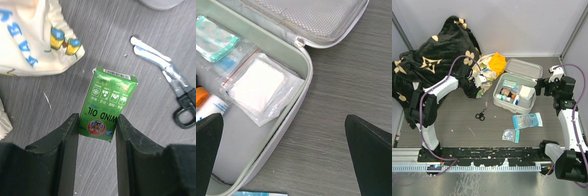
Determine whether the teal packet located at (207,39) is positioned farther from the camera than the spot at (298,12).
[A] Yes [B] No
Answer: A
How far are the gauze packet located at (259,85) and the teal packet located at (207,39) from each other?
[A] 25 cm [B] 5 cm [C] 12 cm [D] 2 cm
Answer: C
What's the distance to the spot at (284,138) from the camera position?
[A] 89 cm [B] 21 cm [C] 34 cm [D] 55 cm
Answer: C
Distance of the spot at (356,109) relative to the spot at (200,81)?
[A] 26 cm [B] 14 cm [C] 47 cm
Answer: A
